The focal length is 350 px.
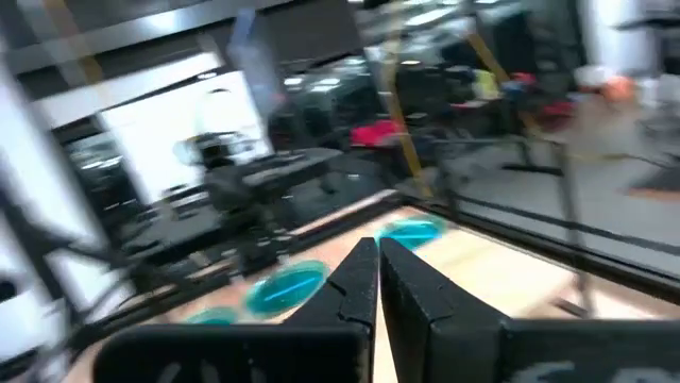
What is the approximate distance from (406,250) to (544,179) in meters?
3.377

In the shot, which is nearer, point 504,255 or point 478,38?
point 504,255

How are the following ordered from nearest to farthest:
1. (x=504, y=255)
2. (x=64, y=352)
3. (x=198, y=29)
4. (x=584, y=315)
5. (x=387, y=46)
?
1. (x=584, y=315)
2. (x=504, y=255)
3. (x=64, y=352)
4. (x=198, y=29)
5. (x=387, y=46)

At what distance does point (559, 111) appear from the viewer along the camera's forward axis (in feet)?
13.224

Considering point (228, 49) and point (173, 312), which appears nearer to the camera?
point (173, 312)

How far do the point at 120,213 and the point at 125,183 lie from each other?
258mm

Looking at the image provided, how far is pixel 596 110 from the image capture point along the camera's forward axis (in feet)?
13.295

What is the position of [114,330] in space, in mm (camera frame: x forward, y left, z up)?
(689, 467, -277)

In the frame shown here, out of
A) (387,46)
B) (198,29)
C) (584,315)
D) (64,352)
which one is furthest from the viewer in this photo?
(387,46)

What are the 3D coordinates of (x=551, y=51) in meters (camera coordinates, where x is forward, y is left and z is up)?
(3.875, -2.304, 1.575)

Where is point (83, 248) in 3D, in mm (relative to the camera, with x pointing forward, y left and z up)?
(661, 507, -109)

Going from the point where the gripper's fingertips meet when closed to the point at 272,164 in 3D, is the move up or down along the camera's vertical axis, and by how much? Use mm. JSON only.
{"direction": "up", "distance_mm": 113}

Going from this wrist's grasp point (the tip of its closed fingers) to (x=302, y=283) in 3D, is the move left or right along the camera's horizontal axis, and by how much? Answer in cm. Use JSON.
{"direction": "left", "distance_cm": 9.0}

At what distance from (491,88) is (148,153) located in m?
2.908

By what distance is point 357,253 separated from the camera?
0.092 metres

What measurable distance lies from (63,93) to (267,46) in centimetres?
151.6

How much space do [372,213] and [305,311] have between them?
0.766 metres

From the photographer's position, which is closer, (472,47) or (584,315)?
(584,315)

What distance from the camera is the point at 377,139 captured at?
2758mm

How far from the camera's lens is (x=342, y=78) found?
336.6 centimetres

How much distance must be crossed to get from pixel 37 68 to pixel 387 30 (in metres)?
2.868

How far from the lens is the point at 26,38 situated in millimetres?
2356

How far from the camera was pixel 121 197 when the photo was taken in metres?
2.818

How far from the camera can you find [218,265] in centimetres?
83.3

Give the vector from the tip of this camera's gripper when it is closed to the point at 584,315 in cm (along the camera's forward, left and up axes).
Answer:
(22.6, -22.1, -10.2)

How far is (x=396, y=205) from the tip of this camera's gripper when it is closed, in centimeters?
73.5

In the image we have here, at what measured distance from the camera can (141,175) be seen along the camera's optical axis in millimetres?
2728
